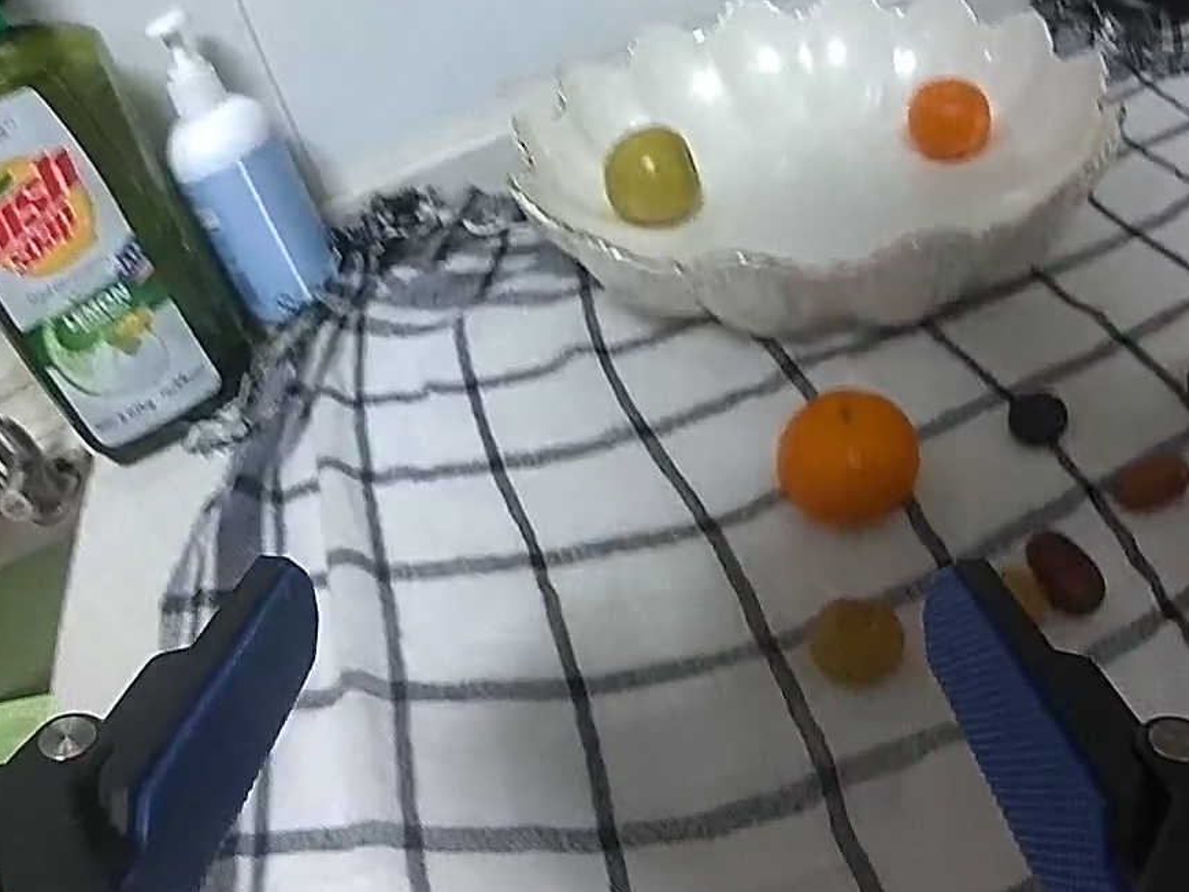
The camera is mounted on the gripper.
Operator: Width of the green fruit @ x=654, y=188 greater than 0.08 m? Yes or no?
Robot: no
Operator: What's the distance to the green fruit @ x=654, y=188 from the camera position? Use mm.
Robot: about 400 mm
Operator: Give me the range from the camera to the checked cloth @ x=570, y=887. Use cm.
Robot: about 19.4 cm
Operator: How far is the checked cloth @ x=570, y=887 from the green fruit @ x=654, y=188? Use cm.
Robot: about 30.4 cm
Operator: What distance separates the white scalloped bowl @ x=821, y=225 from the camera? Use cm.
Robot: about 39.5 cm
